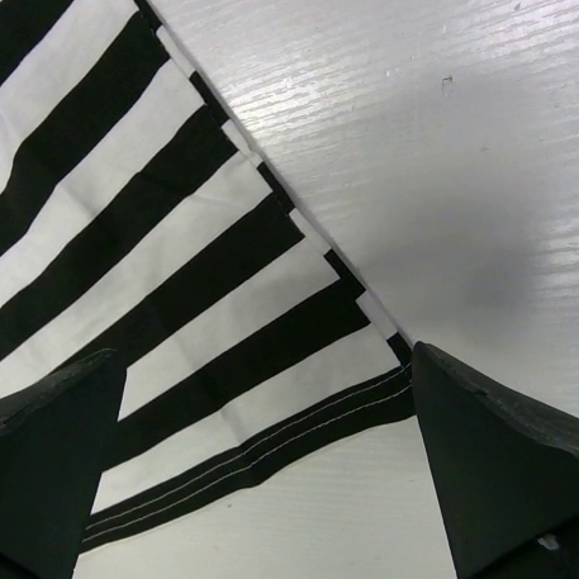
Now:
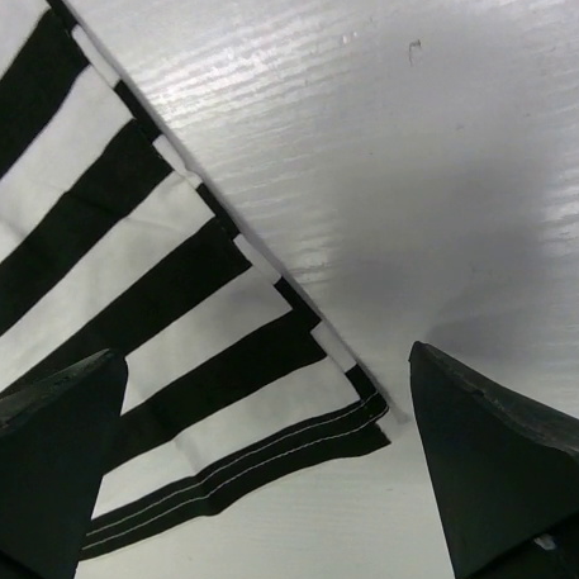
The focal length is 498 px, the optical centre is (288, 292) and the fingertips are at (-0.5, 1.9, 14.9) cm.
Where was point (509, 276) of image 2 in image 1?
[525, 277]
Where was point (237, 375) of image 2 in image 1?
[285, 345]
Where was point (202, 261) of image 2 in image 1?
[258, 235]
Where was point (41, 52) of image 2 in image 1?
[127, 49]
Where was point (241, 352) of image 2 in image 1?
[289, 322]
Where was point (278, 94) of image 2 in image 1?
[328, 117]
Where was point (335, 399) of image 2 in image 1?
[377, 365]
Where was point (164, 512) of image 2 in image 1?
[205, 486]
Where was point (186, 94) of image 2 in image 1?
[248, 115]
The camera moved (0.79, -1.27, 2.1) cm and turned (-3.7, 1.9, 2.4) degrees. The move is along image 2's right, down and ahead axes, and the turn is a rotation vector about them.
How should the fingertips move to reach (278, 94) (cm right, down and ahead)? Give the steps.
In image 1: (328, 117)
Lens distortion: small
Corrected for the turn = (328, 117) rotated by (3.7, -1.9, -2.4) degrees = (304, 79)
Disparity in x = 304 − 278 = 26 px
Pixels from centre = 304 − 288 = 16 px
Depth = (focal length × move right − pixels from centre × move ahead) ÷ disparity = (498 × 0.79 − 16 × 2.1) ÷ 26 = (393.42 − 33.6) ÷ 26 = 359.82 ÷ 26 = 13.8 cm
Right of the camera = (x − centre x) × depth ÷ focal length = (278 − 288) × 13.8 ÷ 498 = -0.3 cm
Down from the camera = (y − centre y) × depth ÷ focal length = (94 − 292) × 13.8 ÷ 498 = -5.5 cm
From the fingertips = (right, down, depth) − fingertips = (-0.3, -5.5, 13.8) − (-0.5, 1.9, 14.9) = (0.2, -7.4, -1.1) cm
Between the fingers? no
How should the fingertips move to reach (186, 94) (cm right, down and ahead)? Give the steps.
In image 1: (248, 115)
Lens distortion: small
Corrected for the turn = (248, 115) rotated by (3.7, -1.9, -2.4) degrees = (222, 79)
Disparity in x = 222 − 186 = 36 px
Pixels from centre = 222 − 288 = -66 px
Depth = (focal length × move right − pixels from centre × move ahead) ÷ disparity = (498 × 0.79 − (-66) × 2.1) ÷ 36 = (393.42 − (-138.6)) ÷ 36 = 532.02 ÷ 36 = 14.8 cm
Right of the camera = (x − centre x) × depth ÷ focal length = (186 − 288) × 14.8 ÷ 498 = -3.0 cm
Down from the camera = (y − centre y) × depth ÷ focal length = (94 − 292) × 14.8 ÷ 498 = -5.9 cm
From the fingertips = (right, down, depth) − fingertips = (-3.0, -5.9, 14.8) − (-0.5, 1.9, 14.9) = (-2.5, -7.8, -0.1) cm
Between the fingers? no
